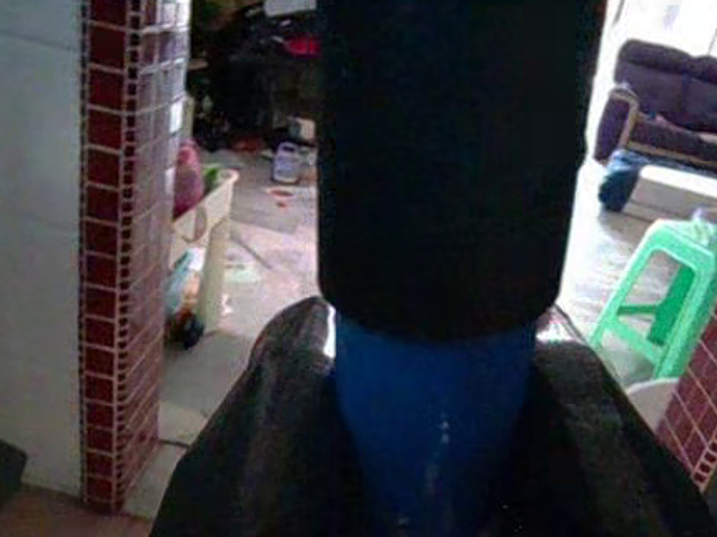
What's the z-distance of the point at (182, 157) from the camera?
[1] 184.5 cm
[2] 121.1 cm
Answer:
[2] 121.1 cm
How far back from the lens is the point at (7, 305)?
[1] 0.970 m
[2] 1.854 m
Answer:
[1] 0.970 m
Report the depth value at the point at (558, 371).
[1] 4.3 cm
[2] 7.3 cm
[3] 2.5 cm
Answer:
[2] 7.3 cm
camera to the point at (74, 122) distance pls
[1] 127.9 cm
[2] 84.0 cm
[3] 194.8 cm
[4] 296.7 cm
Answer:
[2] 84.0 cm
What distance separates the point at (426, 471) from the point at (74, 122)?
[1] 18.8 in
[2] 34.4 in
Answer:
[2] 34.4 in
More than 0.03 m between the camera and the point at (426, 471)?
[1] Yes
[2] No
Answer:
[1] Yes
